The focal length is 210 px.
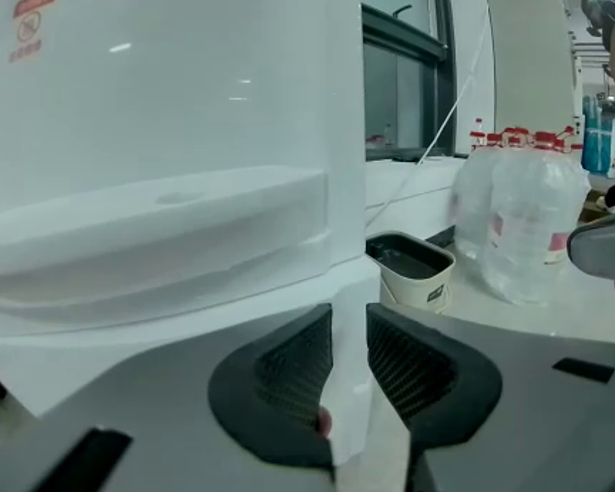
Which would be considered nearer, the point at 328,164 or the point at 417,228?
the point at 328,164

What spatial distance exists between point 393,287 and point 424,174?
1.436 ft

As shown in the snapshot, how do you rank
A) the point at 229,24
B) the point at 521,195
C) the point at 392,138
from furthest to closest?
the point at 392,138 → the point at 521,195 → the point at 229,24

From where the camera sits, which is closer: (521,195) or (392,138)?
(521,195)

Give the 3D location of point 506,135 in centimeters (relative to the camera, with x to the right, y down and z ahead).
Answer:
(69.2, -36.0, 49.1)

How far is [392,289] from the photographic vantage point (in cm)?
46.1

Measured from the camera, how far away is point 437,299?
44.9 cm

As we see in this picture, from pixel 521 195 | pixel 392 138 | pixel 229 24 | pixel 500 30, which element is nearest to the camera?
pixel 229 24

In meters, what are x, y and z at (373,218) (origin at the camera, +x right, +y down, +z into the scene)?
(0.188, -0.076, 0.591)

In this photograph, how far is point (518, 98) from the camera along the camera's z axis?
22.80 inches

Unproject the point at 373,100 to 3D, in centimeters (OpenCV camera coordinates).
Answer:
(40.4, -92.5, 111.9)

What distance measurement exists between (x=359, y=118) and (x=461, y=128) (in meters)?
1.32

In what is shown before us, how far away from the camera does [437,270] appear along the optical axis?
1.634 feet

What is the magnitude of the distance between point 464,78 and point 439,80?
0.547 feet

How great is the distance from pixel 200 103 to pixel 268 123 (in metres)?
0.04

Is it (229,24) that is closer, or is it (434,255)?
(229,24)

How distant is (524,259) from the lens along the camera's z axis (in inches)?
17.07

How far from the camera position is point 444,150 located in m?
1.04

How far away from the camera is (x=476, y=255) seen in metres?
0.68

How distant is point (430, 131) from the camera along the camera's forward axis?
1080 mm

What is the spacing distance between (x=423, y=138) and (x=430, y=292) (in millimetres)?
1178

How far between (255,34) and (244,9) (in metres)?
0.02

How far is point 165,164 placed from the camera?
0.10 m
